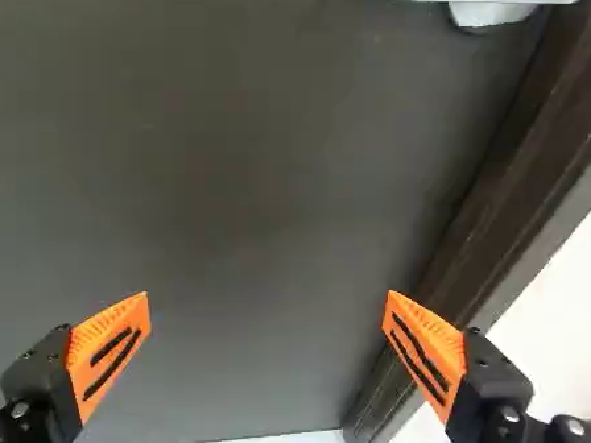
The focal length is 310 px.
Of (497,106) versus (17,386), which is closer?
(17,386)

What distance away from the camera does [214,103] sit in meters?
0.269

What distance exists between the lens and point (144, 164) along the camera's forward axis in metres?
0.291

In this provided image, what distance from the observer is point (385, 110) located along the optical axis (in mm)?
305

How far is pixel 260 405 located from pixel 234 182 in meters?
0.601

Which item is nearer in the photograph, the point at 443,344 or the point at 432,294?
the point at 443,344

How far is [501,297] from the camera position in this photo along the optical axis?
375mm

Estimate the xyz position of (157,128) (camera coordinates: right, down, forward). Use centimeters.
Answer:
(-12.4, -8.3, 27.3)

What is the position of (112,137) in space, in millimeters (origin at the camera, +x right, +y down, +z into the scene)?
(-165, -76, 269)

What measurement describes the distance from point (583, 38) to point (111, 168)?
403 mm

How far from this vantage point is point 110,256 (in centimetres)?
35.7

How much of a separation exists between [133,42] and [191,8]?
5.1 centimetres

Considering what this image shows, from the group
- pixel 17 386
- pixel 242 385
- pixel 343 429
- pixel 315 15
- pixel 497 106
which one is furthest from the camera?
pixel 343 429

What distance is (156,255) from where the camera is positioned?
0.368m

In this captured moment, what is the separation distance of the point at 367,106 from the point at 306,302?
29.5cm

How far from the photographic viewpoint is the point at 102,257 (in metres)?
0.356

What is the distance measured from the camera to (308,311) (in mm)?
495

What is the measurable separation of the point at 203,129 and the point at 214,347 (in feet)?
1.275

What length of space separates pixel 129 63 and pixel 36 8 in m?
0.067

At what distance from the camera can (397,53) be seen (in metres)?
0.274

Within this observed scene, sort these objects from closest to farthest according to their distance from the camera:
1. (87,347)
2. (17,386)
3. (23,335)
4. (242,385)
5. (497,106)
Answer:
(17,386) < (87,347) < (497,106) < (23,335) < (242,385)

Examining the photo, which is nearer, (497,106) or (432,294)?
(497,106)

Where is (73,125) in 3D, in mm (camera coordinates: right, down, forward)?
(-194, -83, 256)
